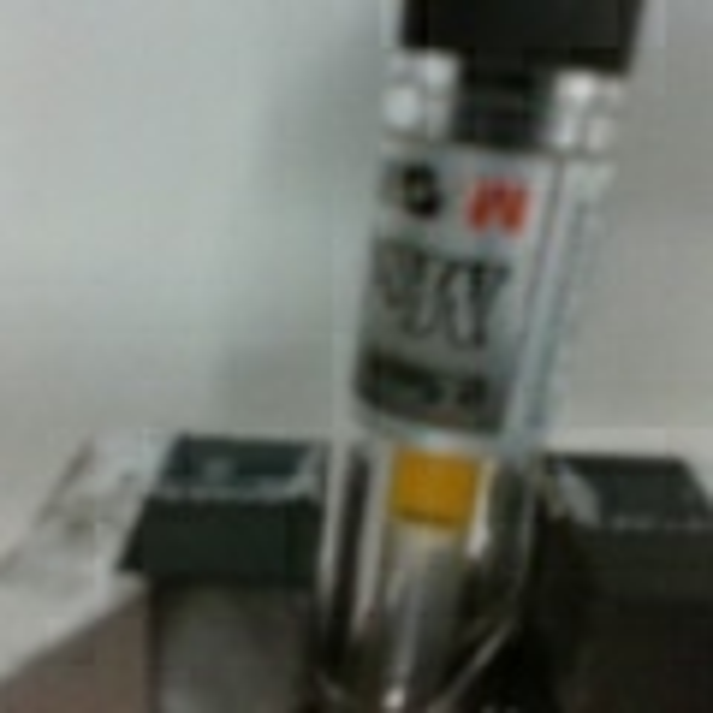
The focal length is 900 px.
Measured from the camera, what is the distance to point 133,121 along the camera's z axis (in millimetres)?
73

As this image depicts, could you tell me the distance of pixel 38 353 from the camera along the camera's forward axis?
8.3 centimetres

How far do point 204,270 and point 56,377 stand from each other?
18 mm

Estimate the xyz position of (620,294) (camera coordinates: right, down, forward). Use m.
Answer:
(0.021, -0.008, 0.079)

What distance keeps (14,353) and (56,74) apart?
26mm

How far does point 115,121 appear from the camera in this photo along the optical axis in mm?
74

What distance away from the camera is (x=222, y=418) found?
0.278 ft

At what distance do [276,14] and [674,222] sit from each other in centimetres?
3.7

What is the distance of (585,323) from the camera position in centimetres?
8.0

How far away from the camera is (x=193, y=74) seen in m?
0.072

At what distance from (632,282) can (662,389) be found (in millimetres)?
11

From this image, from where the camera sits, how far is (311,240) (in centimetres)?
7.7

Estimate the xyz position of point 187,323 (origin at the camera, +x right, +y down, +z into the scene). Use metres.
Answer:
(-0.018, -0.005, 0.081)

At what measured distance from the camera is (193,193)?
7.6cm

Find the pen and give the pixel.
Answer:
[448, 300]
